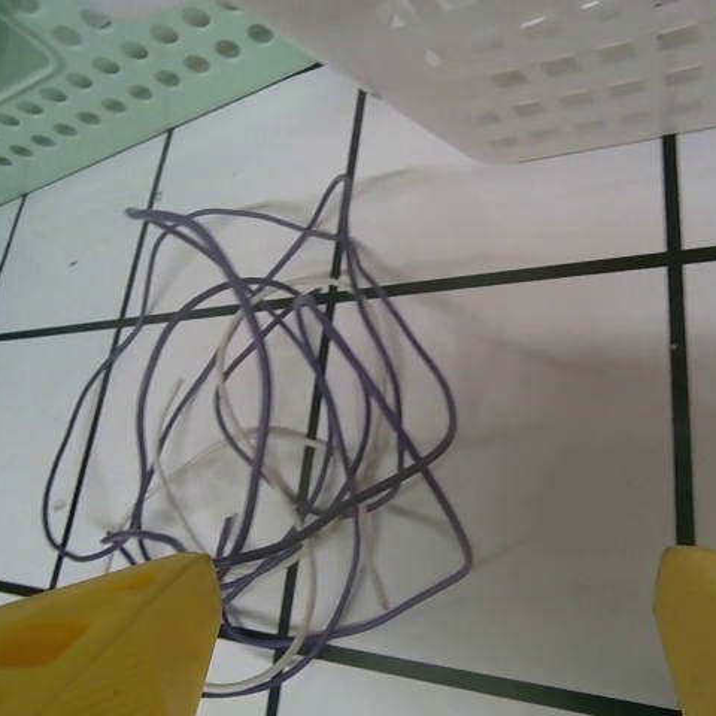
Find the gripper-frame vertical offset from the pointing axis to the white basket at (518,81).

up: 7.1 cm

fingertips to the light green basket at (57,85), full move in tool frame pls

left: 14.3 cm, up: 6.8 cm, forward: 17.9 cm

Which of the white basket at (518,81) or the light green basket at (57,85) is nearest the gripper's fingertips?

white basket

